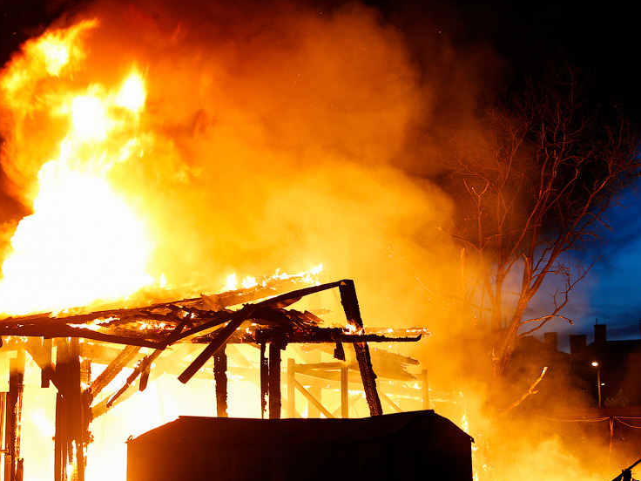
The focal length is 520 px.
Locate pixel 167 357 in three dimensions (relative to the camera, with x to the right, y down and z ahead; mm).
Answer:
(-2585, 1991, 8947)

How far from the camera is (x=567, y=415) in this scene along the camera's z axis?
65.3ft

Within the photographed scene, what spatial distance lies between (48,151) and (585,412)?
2056 centimetres

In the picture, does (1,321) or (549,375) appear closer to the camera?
(1,321)

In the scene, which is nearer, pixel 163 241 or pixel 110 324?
pixel 110 324

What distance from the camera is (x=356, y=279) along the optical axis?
2321cm

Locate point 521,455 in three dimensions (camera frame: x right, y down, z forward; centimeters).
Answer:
(783, 838, 1982)

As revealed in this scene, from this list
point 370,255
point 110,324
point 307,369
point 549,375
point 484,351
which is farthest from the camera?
point 549,375

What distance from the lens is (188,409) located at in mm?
15843

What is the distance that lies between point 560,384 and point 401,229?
50.5 feet

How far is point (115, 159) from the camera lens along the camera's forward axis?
1405cm

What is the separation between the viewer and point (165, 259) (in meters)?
22.0

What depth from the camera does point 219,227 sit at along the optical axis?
875 inches

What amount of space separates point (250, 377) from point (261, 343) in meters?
3.74

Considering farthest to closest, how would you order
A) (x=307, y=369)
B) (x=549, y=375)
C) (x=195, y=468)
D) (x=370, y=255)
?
(x=549, y=375) → (x=370, y=255) → (x=307, y=369) → (x=195, y=468)

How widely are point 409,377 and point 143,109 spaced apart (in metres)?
10.3

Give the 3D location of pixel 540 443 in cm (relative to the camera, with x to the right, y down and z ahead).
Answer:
(864, 800, 1994)

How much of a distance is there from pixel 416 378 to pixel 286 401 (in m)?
3.53

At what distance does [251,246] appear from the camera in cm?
2372

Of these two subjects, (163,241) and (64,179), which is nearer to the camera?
(64,179)

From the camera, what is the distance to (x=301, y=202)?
21722 millimetres

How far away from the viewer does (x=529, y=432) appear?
20.1m

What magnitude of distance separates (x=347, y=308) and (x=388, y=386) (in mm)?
8561
